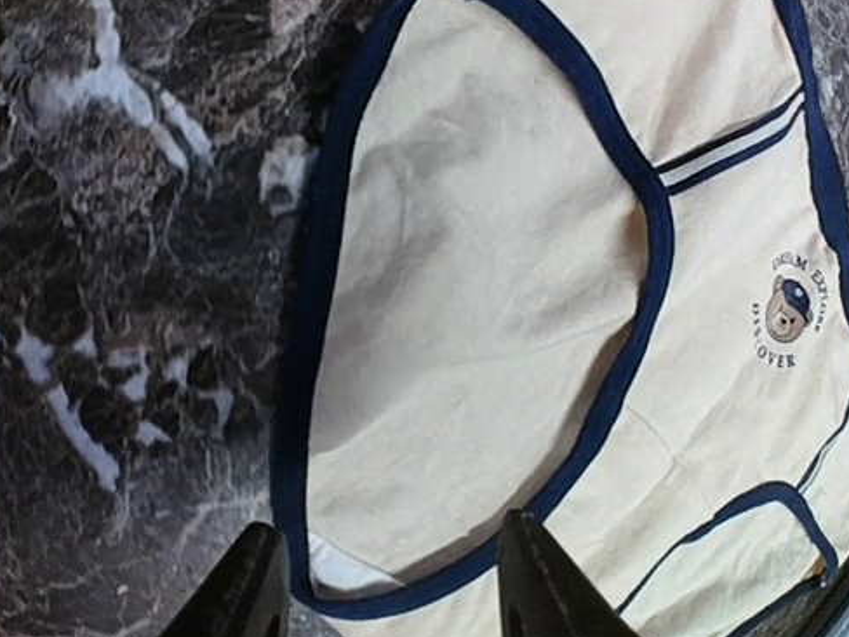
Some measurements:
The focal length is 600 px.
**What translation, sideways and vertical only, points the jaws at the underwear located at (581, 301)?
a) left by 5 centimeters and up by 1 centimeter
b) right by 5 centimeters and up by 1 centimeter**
b

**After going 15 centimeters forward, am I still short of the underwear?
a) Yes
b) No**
b

